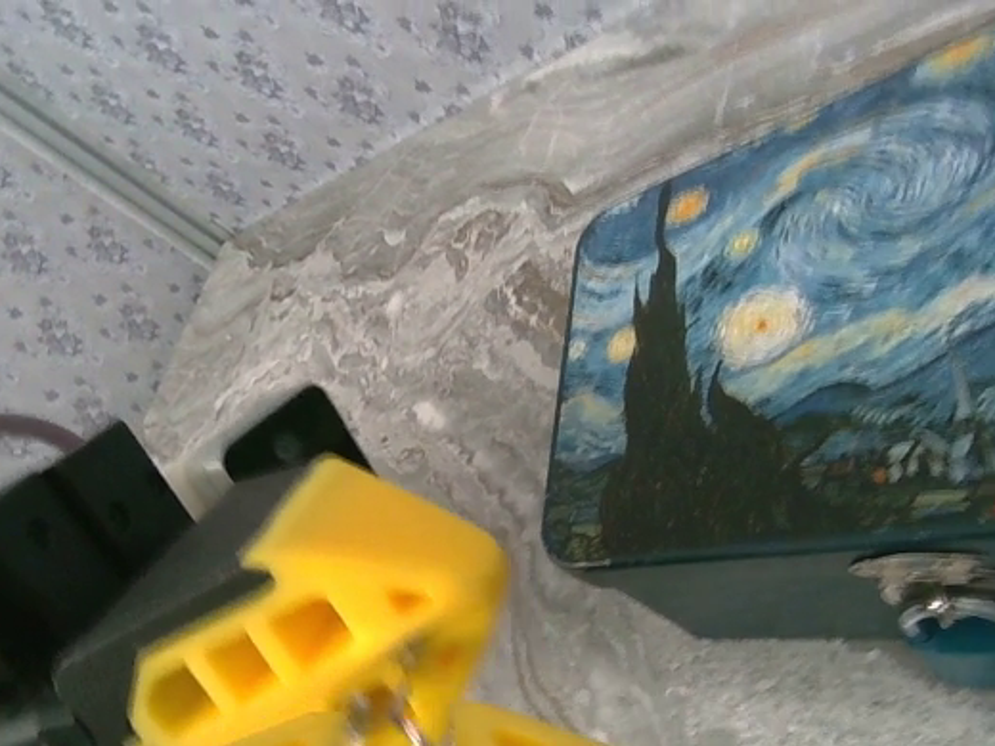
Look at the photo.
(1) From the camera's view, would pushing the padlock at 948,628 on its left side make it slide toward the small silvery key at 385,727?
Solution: no
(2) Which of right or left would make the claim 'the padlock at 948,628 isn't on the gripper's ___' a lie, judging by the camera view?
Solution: right
